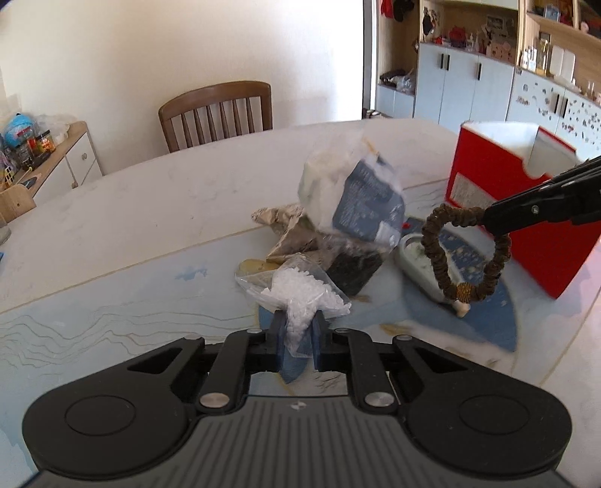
Q: Find any table. Give the pixel, then the depth in inches. Not visible? Then just say null.
A: (150, 210), 14.0 in
Q: So which is further, the spot at pixel (272, 18) or the spot at pixel (459, 244)?
A: The farther one is the spot at pixel (272, 18).
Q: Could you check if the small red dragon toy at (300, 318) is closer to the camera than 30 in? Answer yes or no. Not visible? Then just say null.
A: null
